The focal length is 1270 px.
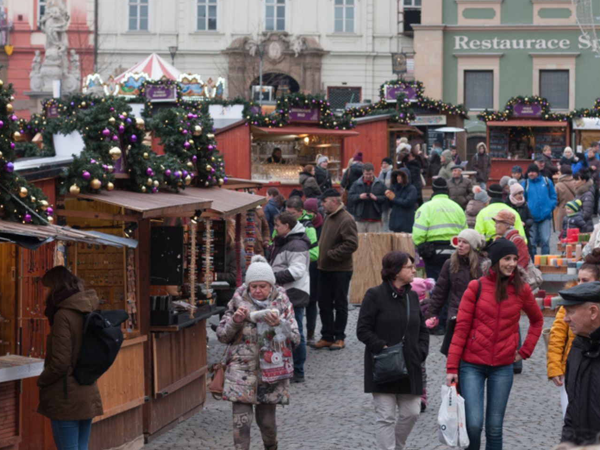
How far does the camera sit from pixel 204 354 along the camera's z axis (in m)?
12.5

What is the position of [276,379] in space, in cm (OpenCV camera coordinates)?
(-16, 107, 881)

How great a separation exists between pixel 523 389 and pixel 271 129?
57.9 ft

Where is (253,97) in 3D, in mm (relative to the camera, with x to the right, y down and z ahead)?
(-1860, -5115, 51159)

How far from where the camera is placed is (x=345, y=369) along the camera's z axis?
44.7 ft

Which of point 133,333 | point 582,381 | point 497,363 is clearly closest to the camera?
point 582,381

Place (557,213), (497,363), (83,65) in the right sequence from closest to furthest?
(497,363)
(557,213)
(83,65)

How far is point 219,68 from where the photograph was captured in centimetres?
5601

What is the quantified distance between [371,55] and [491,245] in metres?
48.3

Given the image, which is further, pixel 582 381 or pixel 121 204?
pixel 121 204

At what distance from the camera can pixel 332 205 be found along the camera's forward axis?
46.4 ft

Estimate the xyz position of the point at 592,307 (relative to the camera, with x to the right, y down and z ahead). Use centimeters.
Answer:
(136, 38, 589)

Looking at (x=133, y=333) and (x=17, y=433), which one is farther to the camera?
(x=133, y=333)

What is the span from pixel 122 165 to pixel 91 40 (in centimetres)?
4660

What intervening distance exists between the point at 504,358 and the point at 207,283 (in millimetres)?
5181

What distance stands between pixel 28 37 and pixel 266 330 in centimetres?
5192

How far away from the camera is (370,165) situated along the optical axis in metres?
21.8

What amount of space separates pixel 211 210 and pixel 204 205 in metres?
0.44

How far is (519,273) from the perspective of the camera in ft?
27.8

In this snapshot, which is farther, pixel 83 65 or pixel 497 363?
pixel 83 65

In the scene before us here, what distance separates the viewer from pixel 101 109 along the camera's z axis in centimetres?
1069

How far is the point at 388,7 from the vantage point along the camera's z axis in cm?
5603

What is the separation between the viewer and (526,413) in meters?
11.2
